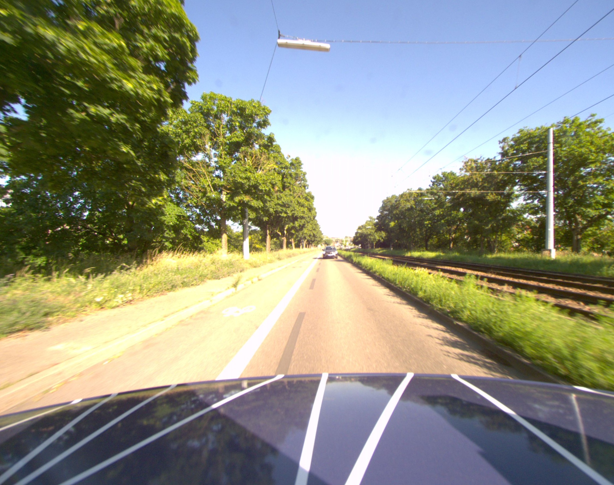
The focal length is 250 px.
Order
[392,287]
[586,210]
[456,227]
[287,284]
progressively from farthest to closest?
[456,227] → [586,210] → [287,284] → [392,287]

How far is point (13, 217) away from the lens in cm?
1517

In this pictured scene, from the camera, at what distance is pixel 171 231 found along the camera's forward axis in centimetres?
1505

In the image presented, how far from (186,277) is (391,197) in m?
55.5

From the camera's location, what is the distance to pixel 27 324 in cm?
509

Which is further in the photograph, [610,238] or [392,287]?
[610,238]

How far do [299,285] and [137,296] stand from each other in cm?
549

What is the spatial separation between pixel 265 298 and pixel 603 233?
37156 millimetres

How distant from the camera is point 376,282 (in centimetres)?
1077

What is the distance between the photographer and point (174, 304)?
24.2 ft

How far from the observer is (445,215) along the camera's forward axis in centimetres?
4187

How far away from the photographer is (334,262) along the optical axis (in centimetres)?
2426

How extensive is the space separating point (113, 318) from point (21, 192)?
13706 millimetres

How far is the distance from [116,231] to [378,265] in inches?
866

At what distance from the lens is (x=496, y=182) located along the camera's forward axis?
23712 mm

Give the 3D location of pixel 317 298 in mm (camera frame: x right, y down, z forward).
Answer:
(362, 1765, 7799)

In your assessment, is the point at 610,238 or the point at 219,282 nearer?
the point at 219,282

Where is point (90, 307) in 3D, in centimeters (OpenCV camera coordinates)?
(-506, 154, 631)

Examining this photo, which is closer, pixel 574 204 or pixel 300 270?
pixel 300 270

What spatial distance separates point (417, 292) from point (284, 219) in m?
23.8

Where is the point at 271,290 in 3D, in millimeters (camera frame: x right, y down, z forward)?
(-1349, 1878, 9929)

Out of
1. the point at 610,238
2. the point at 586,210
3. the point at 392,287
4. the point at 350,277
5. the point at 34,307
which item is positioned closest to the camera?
the point at 34,307

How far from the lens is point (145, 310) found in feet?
22.0
